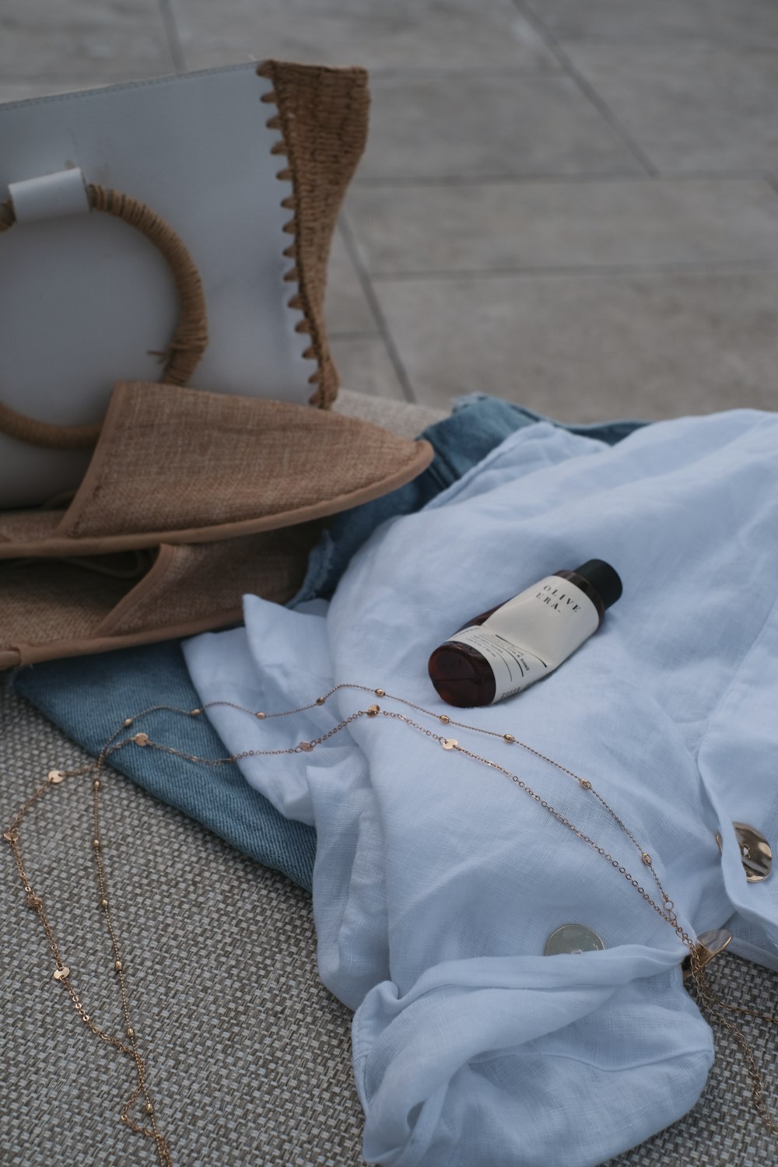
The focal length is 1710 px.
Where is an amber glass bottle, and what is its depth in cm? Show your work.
Position in the image: (523, 636)
Edge pixels: (439, 692), (616, 576)
Apparent size = √((616 - 439)² + (692 - 576)²) = 212 px
Actual size ≈ 11.0 cm
Depth = focal length × actual size / apparent size = 1710 × 11.0 / 212 = 88.7 cm
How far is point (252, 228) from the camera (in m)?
0.99
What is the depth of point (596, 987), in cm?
78.2
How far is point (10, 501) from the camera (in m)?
1.03
